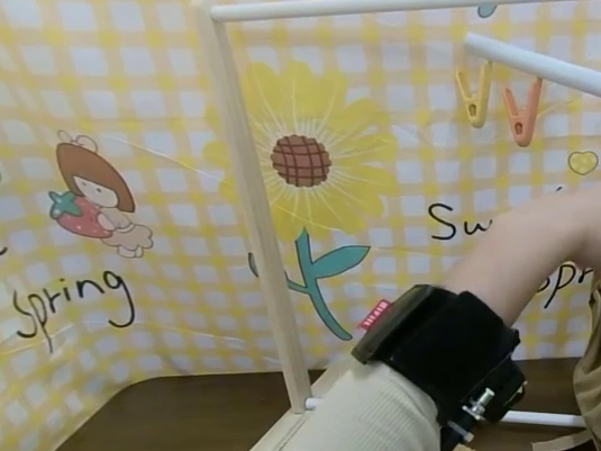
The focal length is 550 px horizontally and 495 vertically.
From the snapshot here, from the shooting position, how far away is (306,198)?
60.4cm

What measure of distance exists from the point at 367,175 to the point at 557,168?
20.4 centimetres

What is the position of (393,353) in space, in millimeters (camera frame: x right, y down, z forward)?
(38, 61, 235)

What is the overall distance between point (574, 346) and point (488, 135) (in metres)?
0.332

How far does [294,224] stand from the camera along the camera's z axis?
0.615 metres

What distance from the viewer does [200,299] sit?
2.334 feet

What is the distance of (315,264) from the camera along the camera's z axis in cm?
64.6

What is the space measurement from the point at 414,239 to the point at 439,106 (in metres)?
0.159

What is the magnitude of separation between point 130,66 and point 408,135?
0.847 feet

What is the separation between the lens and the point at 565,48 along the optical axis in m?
0.500

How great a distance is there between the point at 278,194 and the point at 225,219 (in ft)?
0.228

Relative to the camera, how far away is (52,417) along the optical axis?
0.685m

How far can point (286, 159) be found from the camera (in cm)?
58.5

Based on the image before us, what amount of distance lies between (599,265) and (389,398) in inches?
5.82

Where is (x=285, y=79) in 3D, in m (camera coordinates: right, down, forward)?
(-0.009, -0.148, 0.557)

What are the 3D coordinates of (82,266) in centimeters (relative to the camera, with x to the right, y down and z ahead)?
(-23.6, 5.7, 74.2)

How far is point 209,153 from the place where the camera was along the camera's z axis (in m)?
0.610

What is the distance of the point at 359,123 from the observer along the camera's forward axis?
558mm
